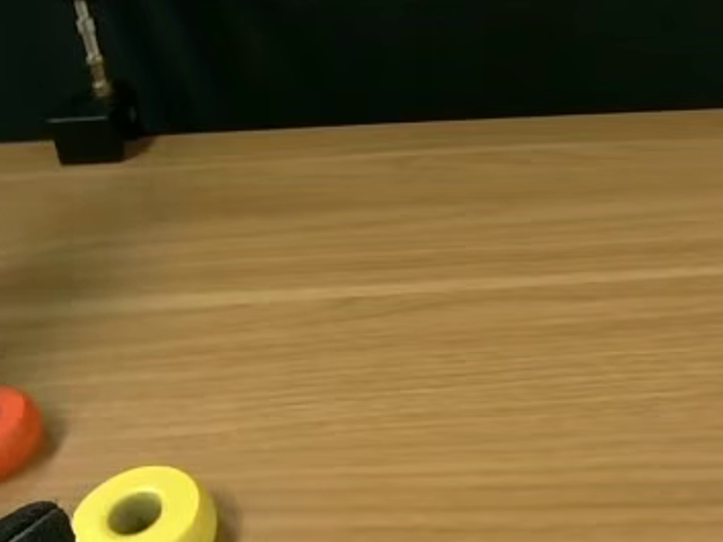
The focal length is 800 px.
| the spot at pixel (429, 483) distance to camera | 30.4 centimetres |
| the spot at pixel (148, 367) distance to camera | 38.5 centimetres |
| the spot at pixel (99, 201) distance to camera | 54.3 centimetres |
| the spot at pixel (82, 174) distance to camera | 58.2 centimetres |
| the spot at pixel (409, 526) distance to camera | 28.7 centimetres |
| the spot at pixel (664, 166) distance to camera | 51.7 centimetres |
